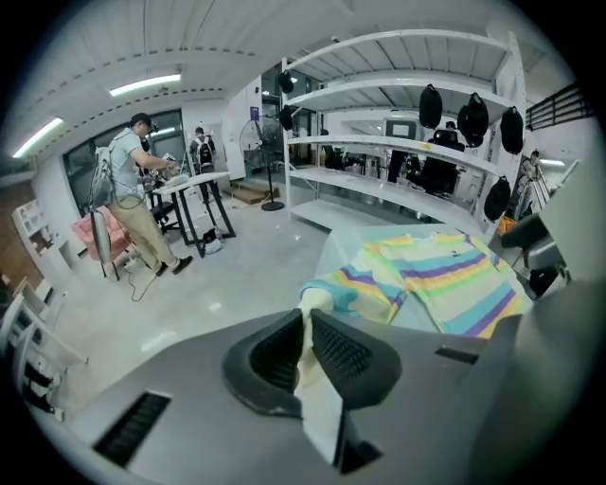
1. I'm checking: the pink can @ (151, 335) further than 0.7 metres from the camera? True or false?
I can't see the pink can here.
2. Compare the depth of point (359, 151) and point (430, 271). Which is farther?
point (359, 151)
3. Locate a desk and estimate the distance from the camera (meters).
(194, 181), 1.07 metres
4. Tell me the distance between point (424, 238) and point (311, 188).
Looks like 2.09 metres.
